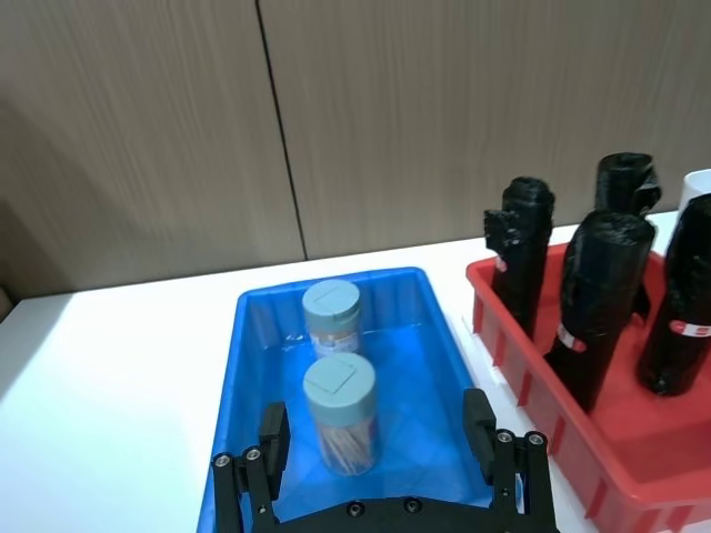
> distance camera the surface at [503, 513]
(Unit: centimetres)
Roughly 12.1 cm from the viewpoint.
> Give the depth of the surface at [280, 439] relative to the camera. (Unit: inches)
Roughly 6.3 in from the viewpoint.
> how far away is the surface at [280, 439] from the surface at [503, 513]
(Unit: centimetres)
It's about 8.0 cm.
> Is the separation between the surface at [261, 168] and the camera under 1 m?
Yes
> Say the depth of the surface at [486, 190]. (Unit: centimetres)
Somewhere near 56.4 cm.
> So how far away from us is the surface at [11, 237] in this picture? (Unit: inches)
About 20.5 in from the camera.
